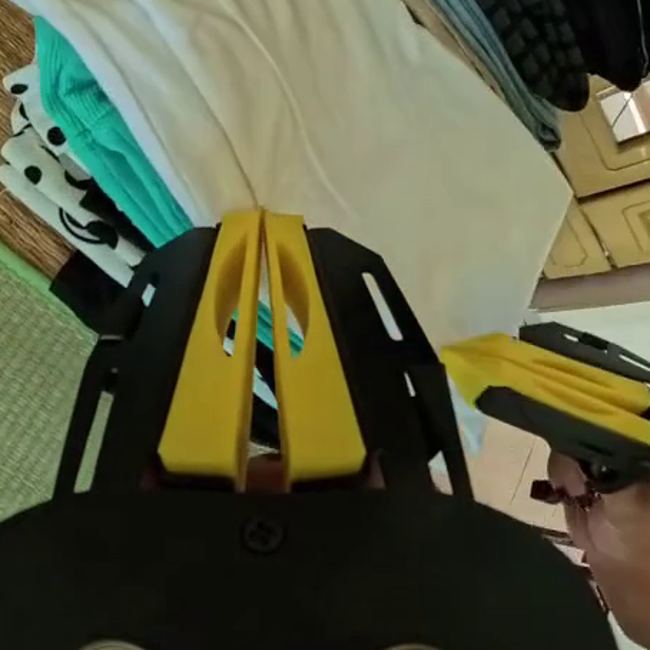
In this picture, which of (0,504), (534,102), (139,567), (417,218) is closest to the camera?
(139,567)

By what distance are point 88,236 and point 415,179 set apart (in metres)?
0.201

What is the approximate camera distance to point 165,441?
0.067 m

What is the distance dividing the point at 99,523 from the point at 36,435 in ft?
0.597

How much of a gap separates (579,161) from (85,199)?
974mm

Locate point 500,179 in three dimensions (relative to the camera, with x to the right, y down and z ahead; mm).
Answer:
(136, -103, 279)

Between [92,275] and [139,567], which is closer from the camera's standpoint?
[139,567]

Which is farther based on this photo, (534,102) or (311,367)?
(534,102)

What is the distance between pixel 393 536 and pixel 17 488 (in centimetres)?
22.1

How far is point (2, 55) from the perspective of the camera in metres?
0.151

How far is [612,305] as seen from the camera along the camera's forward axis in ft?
3.391

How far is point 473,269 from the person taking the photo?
0.271 meters

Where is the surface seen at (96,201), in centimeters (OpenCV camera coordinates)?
(-11.0, -5.7, 16.7)

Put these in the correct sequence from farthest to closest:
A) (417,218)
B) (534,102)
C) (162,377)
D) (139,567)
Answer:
1. (534,102)
2. (417,218)
3. (162,377)
4. (139,567)

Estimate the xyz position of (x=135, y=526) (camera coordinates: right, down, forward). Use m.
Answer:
(-0.026, 0.031, 0.052)

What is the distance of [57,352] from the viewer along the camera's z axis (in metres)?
0.188

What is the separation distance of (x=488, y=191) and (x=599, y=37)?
17.8cm

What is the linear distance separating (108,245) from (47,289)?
49 mm

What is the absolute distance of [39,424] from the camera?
0.183m

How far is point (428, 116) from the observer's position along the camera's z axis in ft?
0.836

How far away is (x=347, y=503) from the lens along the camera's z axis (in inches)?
2.32

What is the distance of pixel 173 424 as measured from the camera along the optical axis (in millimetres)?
69

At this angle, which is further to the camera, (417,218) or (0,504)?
(417,218)
